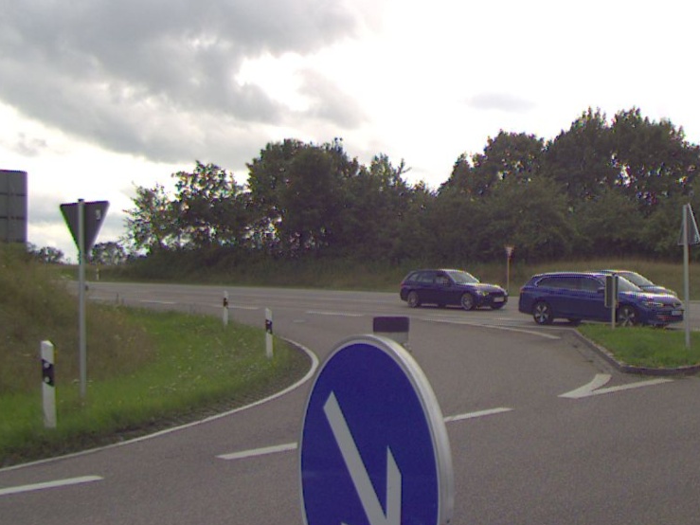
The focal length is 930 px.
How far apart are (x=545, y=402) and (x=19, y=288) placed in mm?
12357

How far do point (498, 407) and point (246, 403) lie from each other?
3.53m

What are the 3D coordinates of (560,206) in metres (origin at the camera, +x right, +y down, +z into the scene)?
(14.75, -3.81, 64.60)

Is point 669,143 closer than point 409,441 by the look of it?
No

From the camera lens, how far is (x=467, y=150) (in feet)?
254

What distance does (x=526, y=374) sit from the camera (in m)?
14.7

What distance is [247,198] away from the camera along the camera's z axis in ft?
264

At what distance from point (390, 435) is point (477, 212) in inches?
2146

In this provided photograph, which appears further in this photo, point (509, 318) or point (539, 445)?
point (509, 318)

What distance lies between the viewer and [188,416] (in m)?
11.7

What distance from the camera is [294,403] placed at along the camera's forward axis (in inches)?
496

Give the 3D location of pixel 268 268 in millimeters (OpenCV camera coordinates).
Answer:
(-6263, 458, 73529)

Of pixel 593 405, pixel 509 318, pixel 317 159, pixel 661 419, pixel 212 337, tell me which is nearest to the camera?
pixel 661 419

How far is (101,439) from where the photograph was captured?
10247mm

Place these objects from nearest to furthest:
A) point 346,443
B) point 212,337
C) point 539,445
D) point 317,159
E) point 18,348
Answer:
point 539,445 < point 346,443 < point 18,348 < point 212,337 < point 317,159

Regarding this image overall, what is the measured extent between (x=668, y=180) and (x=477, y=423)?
65.2 metres

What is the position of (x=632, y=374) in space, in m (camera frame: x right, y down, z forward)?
(4.43, 1.68, 14.35)

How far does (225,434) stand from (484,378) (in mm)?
5431

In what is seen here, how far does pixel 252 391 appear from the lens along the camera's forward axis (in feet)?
45.1

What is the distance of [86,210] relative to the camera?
41.2 ft

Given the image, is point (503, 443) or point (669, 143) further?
point (669, 143)

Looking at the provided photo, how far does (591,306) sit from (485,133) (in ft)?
170

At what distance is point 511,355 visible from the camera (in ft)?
57.7
